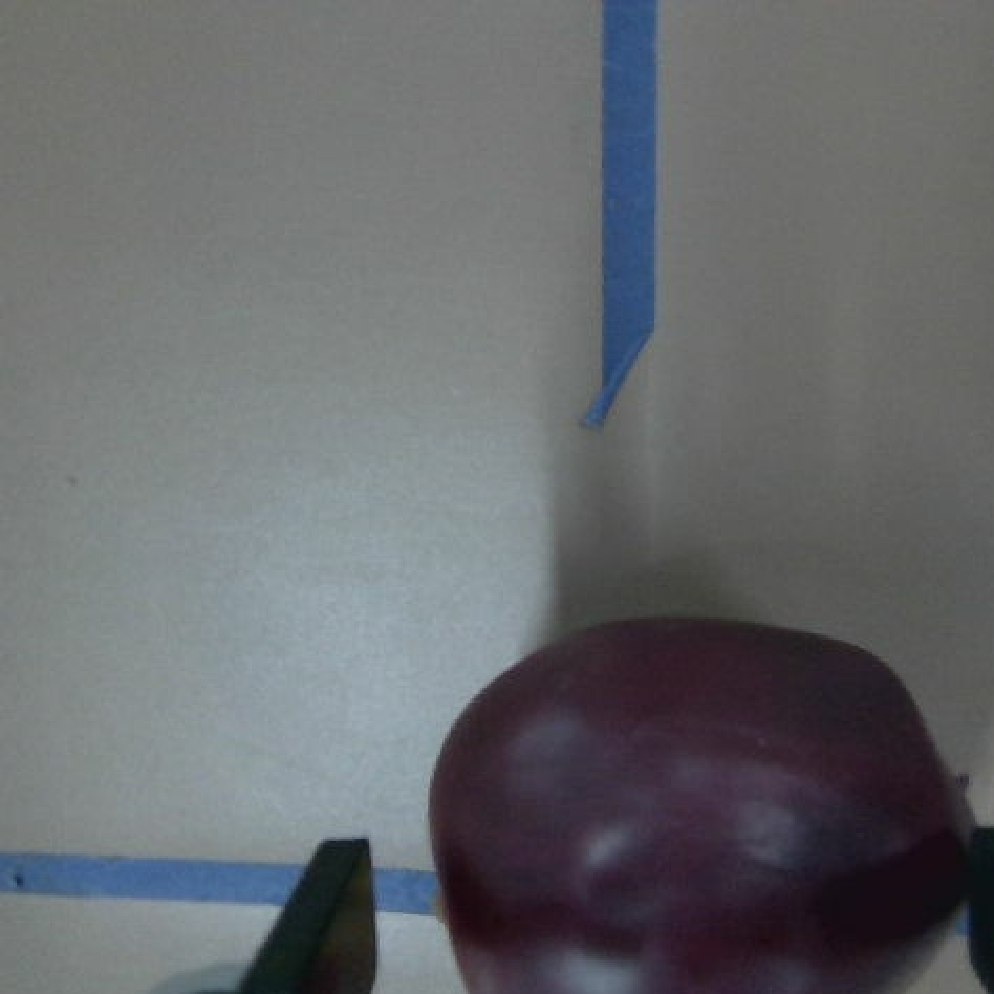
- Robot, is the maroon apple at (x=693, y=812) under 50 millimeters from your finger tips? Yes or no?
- yes
